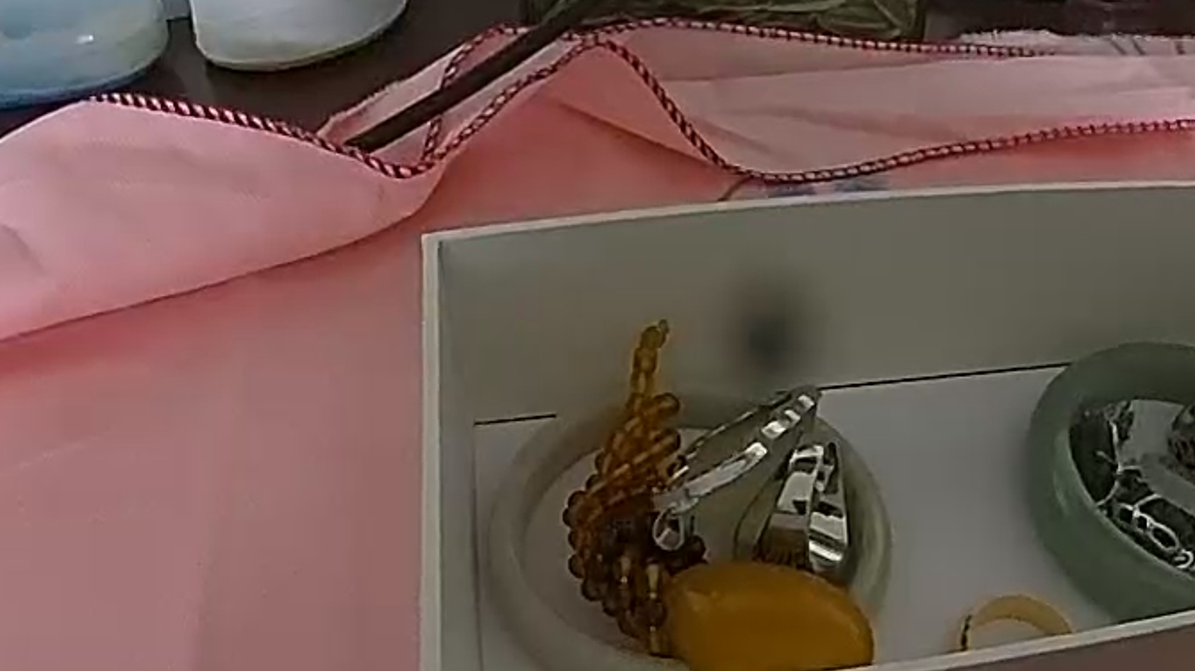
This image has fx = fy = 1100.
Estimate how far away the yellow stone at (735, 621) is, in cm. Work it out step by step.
Actual size ≈ 2.9 cm
Endpoints: (668, 629), (860, 607)
Size in pixels = √((860 − 668)² + (629 − 607)²) = 193 px
Distance from the camera = focal length × actual size ÷ size in pixels = 1100 × 2.9 ÷ 193 = 16.5 cm
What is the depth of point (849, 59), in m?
0.268
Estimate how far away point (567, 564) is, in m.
0.185
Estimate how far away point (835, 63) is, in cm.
26.8
